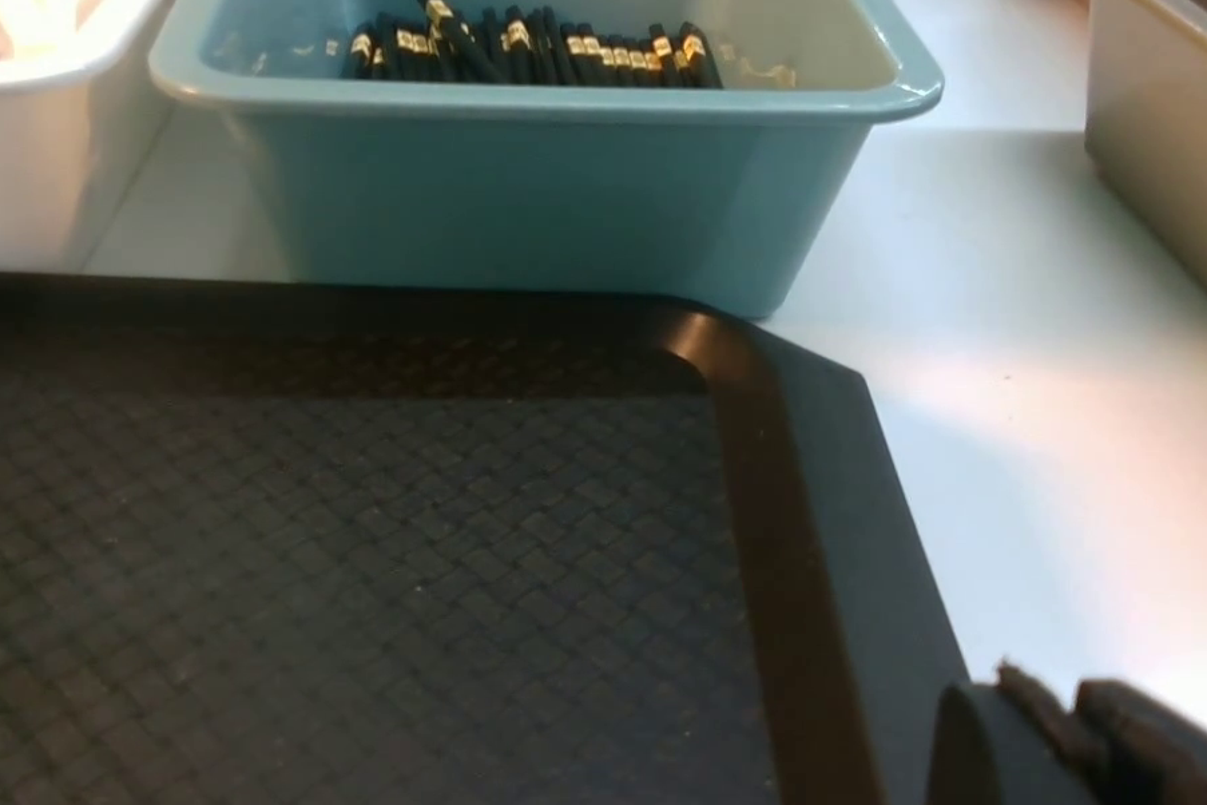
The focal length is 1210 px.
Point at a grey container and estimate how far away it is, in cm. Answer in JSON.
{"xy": [513, 187], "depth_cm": 37.8}
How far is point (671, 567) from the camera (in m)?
0.318
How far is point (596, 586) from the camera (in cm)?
31.1
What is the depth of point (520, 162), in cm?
36.9
